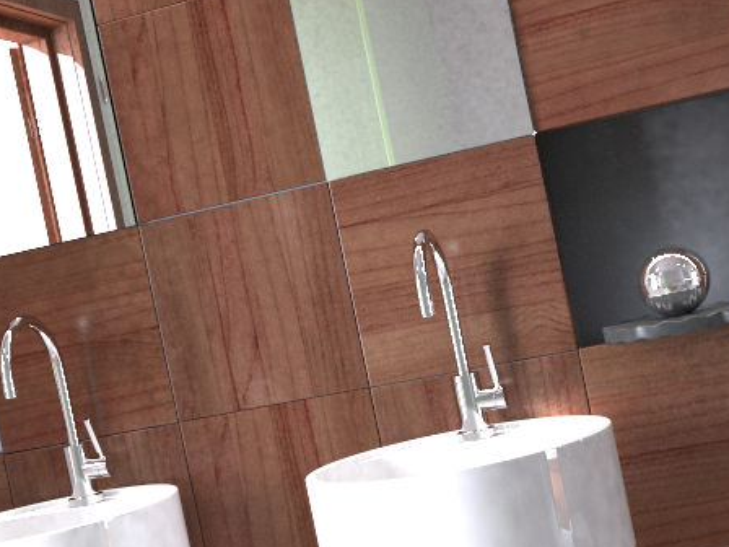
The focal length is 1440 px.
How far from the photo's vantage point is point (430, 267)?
2.15 m

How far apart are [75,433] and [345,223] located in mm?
540

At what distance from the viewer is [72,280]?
229cm

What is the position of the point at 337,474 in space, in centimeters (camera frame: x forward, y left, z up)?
(204, 4, -28)

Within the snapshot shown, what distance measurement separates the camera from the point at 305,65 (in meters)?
2.18

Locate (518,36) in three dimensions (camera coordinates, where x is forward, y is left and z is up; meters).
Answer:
(2.11, -0.22, 0.34)

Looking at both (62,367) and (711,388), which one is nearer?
(711,388)

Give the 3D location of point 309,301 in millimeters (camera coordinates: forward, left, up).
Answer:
(2201, 84, -44)

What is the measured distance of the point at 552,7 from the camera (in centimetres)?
210

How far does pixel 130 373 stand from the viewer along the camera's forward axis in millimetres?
2275

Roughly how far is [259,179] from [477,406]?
482 mm

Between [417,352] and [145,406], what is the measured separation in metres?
0.45

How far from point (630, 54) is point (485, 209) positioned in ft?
0.98

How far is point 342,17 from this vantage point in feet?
7.10

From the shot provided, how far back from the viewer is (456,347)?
209 centimetres

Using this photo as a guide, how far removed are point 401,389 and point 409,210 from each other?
269 mm

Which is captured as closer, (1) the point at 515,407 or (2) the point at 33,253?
(1) the point at 515,407

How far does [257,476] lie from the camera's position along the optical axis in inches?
87.9

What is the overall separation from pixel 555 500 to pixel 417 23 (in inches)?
29.9

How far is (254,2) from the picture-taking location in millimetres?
2200
